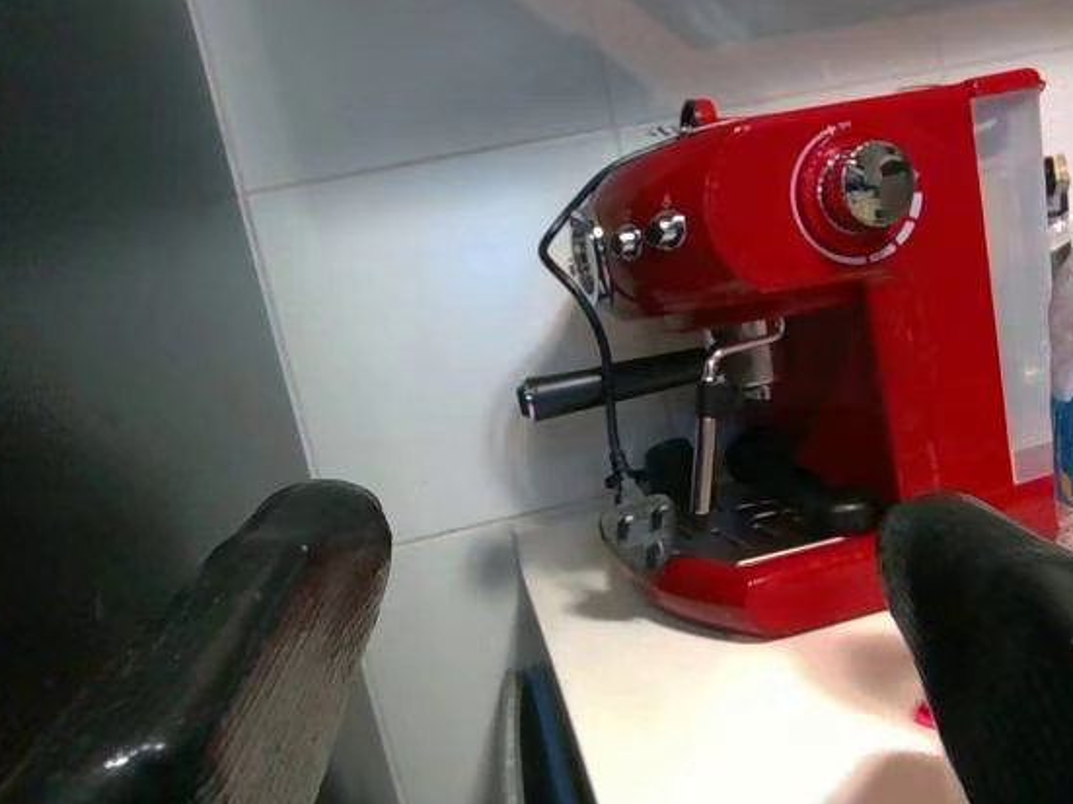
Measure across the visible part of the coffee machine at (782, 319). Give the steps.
Physical size ≈ 27.0 cm
Endpoints: (774, 114), (796, 631)
Size in the image = √((796 − 774)² + (631 − 114)²) = 517 px
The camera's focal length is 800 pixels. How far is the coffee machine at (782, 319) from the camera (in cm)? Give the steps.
Distance from the camera = focal length × physical size / size in the image = 800 × 27.0 / 517 = 41.8 cm
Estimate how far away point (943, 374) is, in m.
0.435
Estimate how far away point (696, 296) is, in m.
0.434
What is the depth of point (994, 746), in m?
0.077
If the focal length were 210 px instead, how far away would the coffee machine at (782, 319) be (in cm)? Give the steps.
Distance from the camera = focal length × physical size / size in the image = 210 × 27.0 / 517 = 11.0 cm
